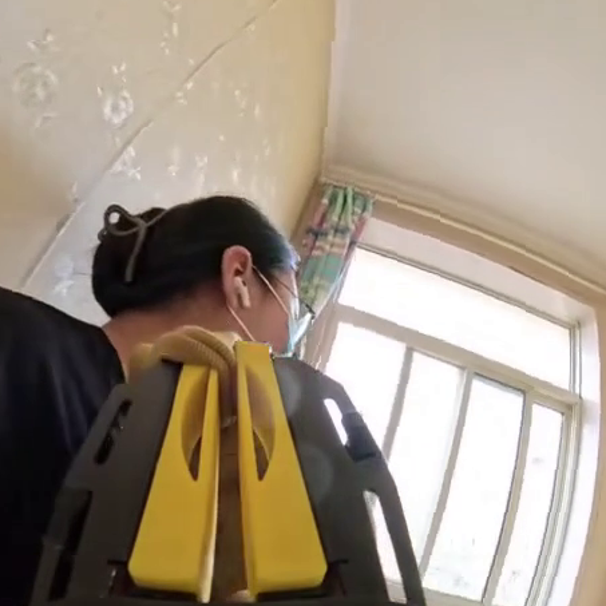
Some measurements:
Which sits closer to the camera, pixel [436, 304] or pixel [359, 60], in this frame?
a: pixel [359, 60]
b: pixel [436, 304]
a
What's the depth of pixel [527, 202] in this frame?
a: 2.34 meters
b: 0.56 meters
c: 4.78 meters
d: 1.15 meters
a
distance camera pixel [393, 268]
a: 1.68 meters
b: 1.04 meters
c: 4.37 meters
d: 2.71 meters
d
Is pixel [385, 278] less than 1.4 meters from the camera?
a: Yes
b: No
b
